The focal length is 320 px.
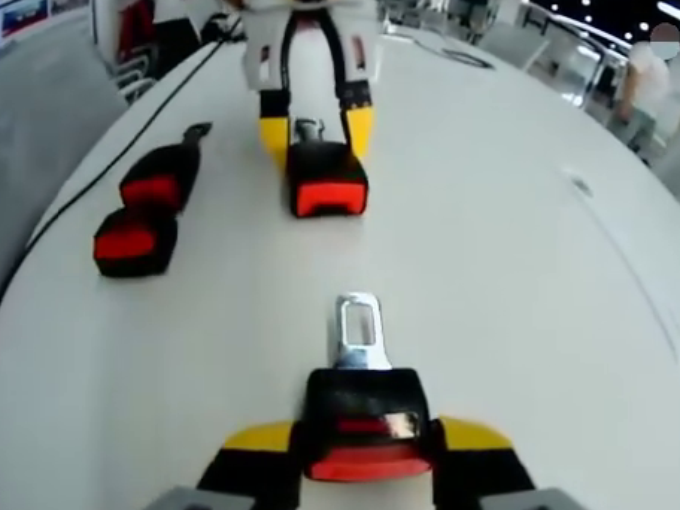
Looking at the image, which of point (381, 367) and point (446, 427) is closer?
point (446, 427)

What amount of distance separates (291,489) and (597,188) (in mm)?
504

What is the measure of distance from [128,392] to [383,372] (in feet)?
0.42

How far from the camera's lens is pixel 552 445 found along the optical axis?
4.79 inches

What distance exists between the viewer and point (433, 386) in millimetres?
144

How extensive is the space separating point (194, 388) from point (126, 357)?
4.7 centimetres

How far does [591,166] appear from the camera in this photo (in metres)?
0.40

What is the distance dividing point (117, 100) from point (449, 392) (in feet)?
1.78

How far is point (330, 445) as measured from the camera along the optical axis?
9.8cm

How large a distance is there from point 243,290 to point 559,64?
6.26 metres

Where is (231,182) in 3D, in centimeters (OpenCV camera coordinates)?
(-8.6, -5.9, 23.8)

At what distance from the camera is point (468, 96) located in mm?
492

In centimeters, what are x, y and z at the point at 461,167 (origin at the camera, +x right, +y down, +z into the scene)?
(12.0, -8.9, 29.2)

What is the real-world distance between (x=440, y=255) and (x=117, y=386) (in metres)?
0.21

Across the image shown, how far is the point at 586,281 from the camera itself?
0.21 metres

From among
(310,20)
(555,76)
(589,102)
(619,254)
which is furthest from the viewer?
(555,76)

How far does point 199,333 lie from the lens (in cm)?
15.2

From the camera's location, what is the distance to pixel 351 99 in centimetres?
20.8

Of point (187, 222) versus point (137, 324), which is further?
point (187, 222)

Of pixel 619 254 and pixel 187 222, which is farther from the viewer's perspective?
pixel 619 254

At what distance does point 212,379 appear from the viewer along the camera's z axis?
13.7cm

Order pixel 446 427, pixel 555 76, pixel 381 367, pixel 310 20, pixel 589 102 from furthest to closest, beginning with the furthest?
pixel 555 76 > pixel 589 102 > pixel 310 20 > pixel 381 367 > pixel 446 427

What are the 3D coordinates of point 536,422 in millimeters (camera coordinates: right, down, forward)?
(108, 90, 131)
